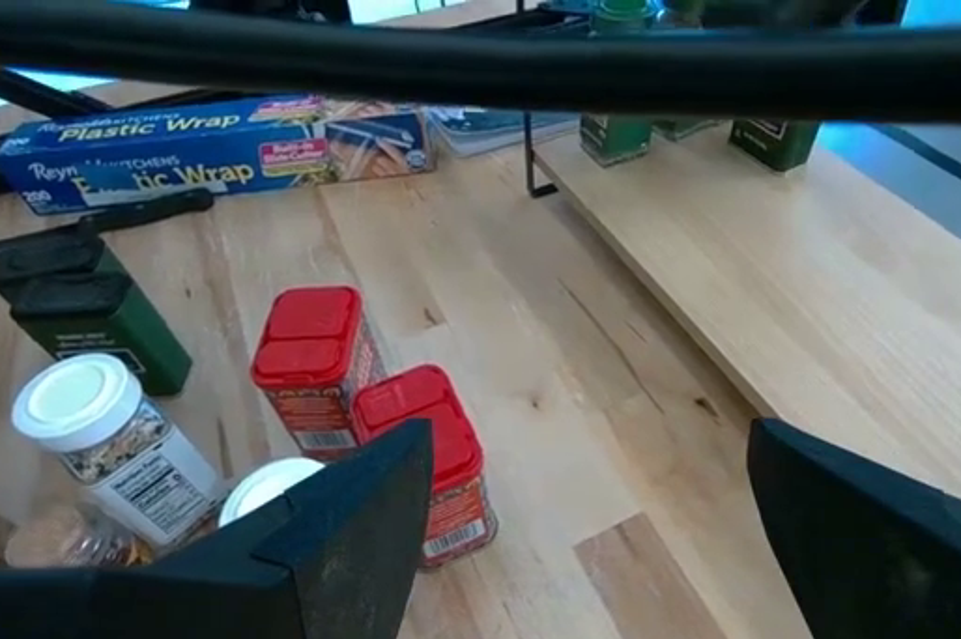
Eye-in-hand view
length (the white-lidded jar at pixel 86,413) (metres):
0.105
